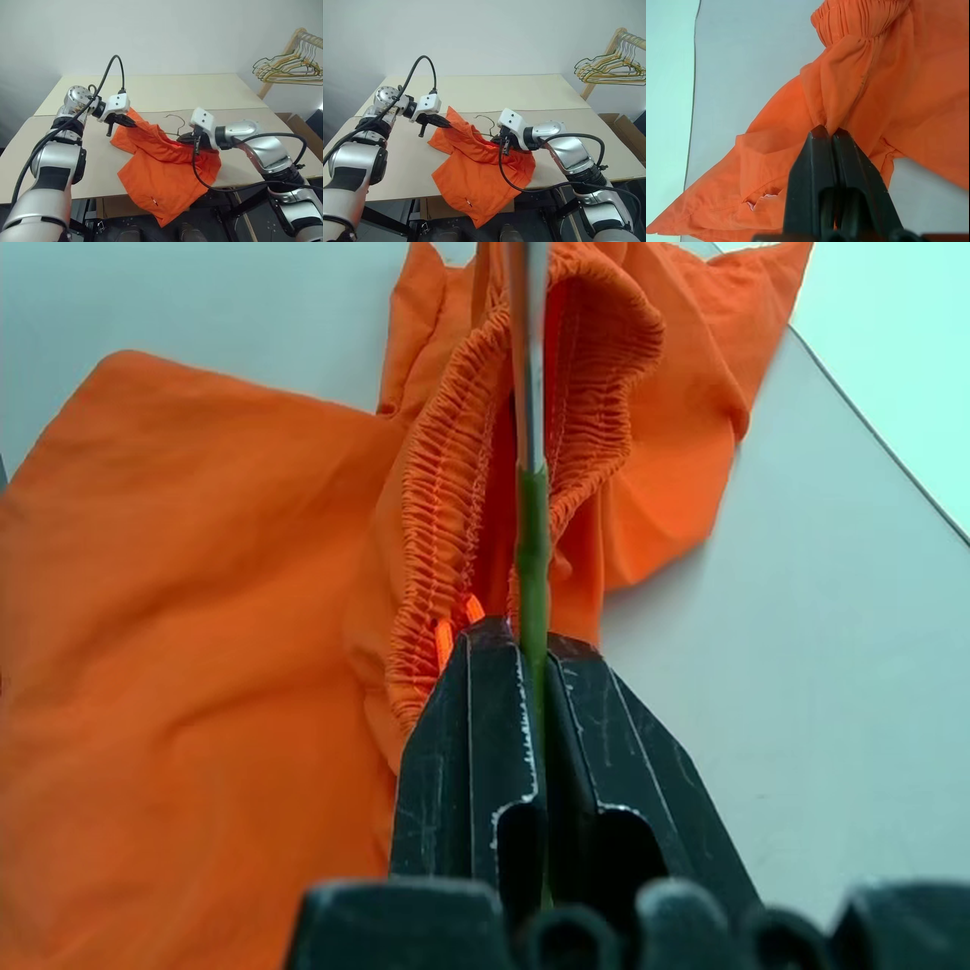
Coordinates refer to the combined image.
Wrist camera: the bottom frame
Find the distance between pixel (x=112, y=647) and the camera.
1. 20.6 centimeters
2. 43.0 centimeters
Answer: 1
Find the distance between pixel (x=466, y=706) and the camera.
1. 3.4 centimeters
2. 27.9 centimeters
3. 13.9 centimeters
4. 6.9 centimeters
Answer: 4
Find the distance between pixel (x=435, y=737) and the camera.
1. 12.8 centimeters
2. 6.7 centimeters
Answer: 2
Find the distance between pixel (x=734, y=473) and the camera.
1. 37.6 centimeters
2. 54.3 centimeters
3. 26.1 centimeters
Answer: 3
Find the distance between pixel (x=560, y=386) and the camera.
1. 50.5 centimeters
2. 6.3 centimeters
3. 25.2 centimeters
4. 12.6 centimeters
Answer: 4
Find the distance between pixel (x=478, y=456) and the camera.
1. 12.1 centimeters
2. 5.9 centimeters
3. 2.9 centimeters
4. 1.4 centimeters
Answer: 1
